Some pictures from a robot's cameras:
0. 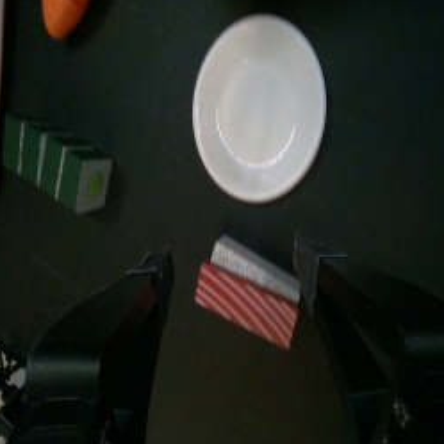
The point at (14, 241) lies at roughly 306 millimetres from the camera.
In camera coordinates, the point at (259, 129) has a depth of 202 millimetres.
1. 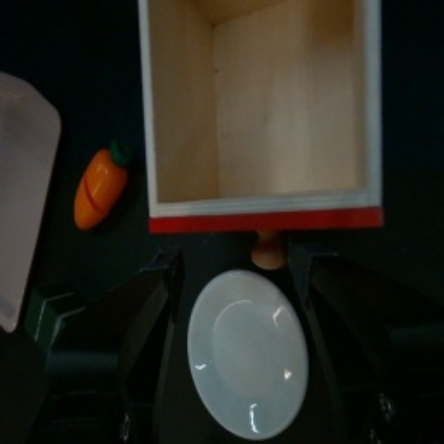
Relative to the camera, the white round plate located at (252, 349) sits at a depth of 200 millimetres.
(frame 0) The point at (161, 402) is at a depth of 268 millimetres.
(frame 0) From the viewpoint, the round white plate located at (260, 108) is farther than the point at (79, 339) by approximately 126 millimetres.
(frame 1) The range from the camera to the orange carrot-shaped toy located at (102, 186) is 235 millimetres.
